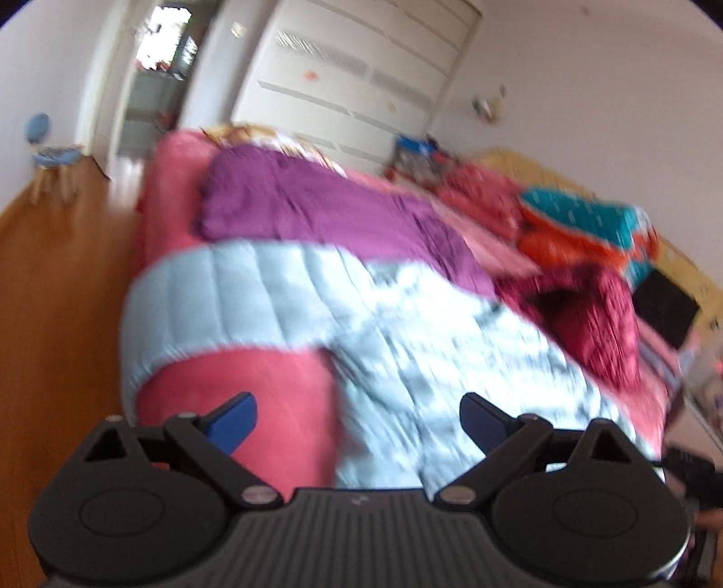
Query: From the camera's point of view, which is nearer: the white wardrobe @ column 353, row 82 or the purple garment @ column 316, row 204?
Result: purple garment
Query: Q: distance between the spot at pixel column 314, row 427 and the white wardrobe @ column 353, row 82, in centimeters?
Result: 261.0
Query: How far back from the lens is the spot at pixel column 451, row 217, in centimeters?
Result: 144.4
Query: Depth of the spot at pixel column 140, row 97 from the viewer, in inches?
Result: 97.4
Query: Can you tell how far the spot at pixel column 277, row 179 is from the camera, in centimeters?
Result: 46.4
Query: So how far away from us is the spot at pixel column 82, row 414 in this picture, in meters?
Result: 0.584
